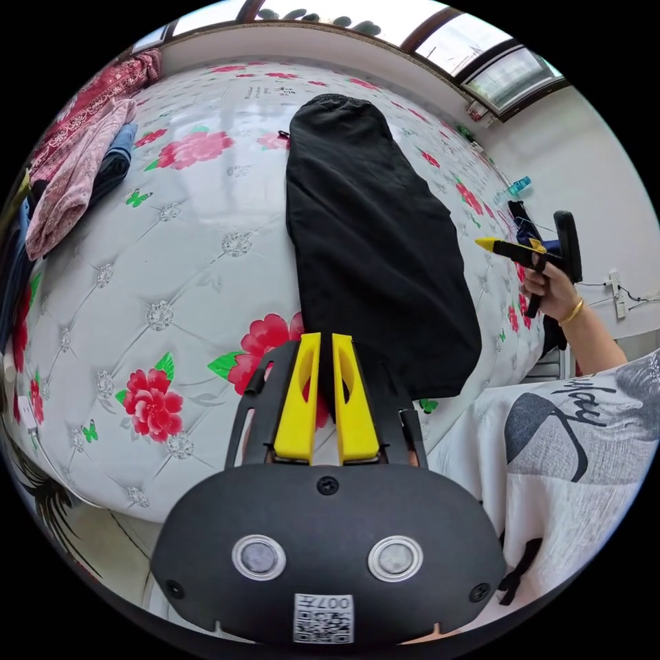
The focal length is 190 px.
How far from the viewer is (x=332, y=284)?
0.697 ft

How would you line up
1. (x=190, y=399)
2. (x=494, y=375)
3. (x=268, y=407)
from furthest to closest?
(x=494, y=375) > (x=190, y=399) > (x=268, y=407)

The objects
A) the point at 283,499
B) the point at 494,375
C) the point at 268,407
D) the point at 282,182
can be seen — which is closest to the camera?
the point at 283,499

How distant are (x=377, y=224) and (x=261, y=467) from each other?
0.28 m

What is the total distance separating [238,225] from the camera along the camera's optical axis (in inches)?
7.55

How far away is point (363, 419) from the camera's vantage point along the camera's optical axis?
7.2cm

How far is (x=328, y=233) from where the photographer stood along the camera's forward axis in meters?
0.22

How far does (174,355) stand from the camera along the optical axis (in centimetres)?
15.4

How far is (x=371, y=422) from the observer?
7.1 cm

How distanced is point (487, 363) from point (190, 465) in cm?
47.8

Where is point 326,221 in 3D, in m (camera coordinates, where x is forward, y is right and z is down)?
(0.222, -0.008, -0.144)

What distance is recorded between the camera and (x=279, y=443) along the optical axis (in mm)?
62

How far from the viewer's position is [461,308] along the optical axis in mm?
271

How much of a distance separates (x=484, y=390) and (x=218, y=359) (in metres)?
0.42

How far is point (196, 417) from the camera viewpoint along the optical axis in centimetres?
15.2

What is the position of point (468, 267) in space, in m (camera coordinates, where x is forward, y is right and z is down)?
(0.323, 0.277, -0.138)

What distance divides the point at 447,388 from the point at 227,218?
0.36 metres

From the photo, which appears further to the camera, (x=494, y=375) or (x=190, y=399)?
(x=494, y=375)

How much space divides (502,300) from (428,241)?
29.4 cm

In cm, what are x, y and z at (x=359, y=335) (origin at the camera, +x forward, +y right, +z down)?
(22.4, 3.2, 0.0)

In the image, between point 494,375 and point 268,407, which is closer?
point 268,407

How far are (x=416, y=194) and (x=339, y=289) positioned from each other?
279 millimetres

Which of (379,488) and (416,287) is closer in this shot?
(379,488)
